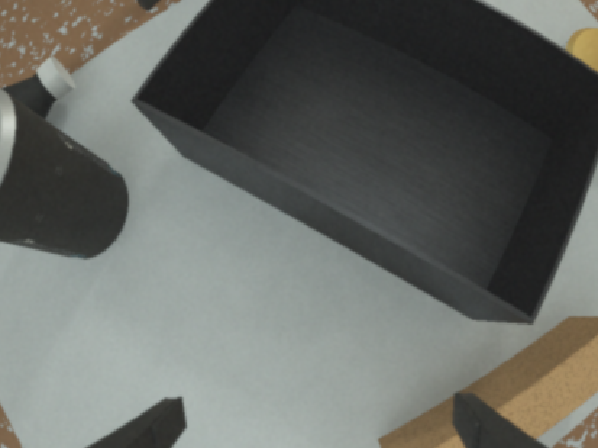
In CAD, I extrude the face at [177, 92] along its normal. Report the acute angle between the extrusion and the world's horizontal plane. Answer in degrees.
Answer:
~0 deg
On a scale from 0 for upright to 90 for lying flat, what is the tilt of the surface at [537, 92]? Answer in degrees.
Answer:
~0 deg
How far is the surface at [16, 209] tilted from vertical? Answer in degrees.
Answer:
~0 deg
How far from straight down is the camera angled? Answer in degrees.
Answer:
~12 deg
